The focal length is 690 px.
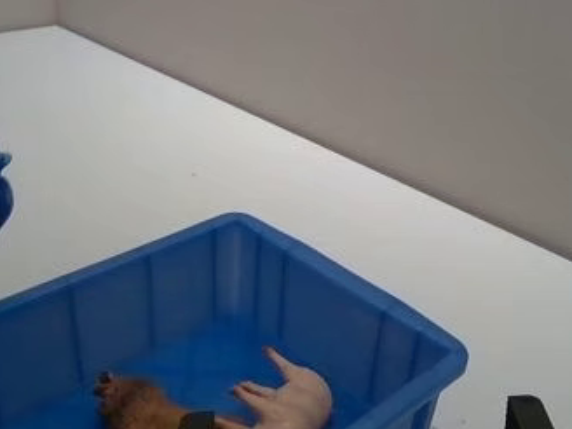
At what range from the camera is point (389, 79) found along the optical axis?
2.060ft

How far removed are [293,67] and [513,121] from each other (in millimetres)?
244

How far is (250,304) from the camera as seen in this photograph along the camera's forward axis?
1.441 feet

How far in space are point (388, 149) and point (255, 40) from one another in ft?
0.62

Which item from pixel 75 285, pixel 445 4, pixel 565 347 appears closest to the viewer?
pixel 75 285

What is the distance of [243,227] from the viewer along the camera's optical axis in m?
0.42

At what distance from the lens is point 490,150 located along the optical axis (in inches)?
22.80

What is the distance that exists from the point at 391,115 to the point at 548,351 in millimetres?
278

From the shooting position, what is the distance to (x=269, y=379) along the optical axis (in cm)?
40.2

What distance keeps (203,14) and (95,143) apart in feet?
0.67

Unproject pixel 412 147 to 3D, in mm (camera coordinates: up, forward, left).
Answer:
(62, 635, -118)

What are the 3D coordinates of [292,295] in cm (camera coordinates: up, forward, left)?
(-4.8, 40.8, -0.4)

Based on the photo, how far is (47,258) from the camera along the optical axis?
1.648 ft

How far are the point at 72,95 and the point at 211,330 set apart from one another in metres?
0.43

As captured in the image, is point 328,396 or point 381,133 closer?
point 328,396

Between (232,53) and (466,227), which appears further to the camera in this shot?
(232,53)

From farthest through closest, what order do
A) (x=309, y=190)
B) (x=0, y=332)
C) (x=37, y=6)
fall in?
(x=37, y=6) > (x=309, y=190) > (x=0, y=332)

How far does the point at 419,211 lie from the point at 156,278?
28.3cm

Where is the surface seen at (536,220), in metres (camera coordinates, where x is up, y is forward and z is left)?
(-0.005, 0.571, -0.214)

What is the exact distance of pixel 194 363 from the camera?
40.8 cm

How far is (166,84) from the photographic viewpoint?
0.81 metres

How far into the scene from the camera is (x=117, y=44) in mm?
913

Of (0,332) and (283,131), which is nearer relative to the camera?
(0,332)
